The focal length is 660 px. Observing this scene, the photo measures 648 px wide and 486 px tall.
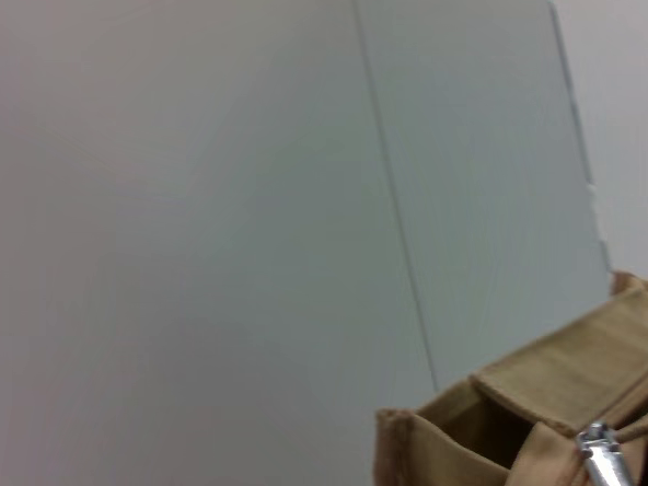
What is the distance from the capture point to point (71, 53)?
421mm

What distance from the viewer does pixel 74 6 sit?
0.426 m

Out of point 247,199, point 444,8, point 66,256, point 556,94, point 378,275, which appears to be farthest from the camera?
point 556,94

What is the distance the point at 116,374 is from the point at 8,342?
67 millimetres

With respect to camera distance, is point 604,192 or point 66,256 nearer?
point 66,256

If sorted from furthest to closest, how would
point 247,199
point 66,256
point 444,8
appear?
point 444,8 → point 247,199 → point 66,256

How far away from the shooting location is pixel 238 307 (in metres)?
0.477

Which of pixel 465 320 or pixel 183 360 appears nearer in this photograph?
pixel 183 360

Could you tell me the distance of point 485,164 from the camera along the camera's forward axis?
2.369ft

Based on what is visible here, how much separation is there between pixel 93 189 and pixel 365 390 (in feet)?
0.884

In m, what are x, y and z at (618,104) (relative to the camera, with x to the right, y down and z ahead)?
(0.370, -0.174, 0.851)

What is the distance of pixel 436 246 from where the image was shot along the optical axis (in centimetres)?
64.2

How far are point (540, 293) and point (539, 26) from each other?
1.116 ft

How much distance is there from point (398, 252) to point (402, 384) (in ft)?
0.385

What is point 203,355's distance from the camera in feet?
1.487

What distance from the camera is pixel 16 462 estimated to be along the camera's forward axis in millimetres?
371

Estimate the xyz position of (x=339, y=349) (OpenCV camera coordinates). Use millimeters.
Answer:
(13, 86, 536)

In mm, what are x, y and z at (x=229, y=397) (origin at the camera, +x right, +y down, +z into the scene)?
(-66, 108, 462)

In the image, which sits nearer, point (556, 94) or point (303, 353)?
point (303, 353)

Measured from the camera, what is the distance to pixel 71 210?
0.408 m

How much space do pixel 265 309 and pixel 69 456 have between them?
0.165 metres

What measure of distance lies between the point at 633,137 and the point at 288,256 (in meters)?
0.550

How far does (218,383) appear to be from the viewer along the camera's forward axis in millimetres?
458
